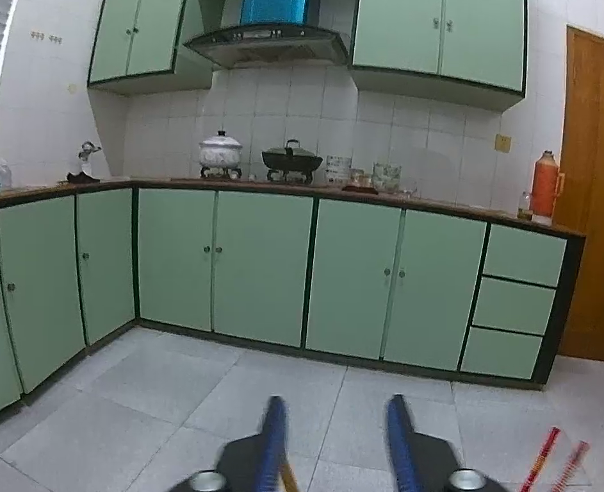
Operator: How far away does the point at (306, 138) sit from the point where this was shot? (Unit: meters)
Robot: 2.16 m
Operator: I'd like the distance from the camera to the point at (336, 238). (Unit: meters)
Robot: 1.66 m
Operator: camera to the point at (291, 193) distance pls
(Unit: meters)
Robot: 1.68 m
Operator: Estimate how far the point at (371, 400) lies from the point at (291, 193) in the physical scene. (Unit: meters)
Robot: 0.92 m
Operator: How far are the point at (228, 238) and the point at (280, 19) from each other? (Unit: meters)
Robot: 1.16 m
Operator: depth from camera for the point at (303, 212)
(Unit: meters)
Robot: 1.68 m
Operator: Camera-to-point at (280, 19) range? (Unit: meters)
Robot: 1.79 m
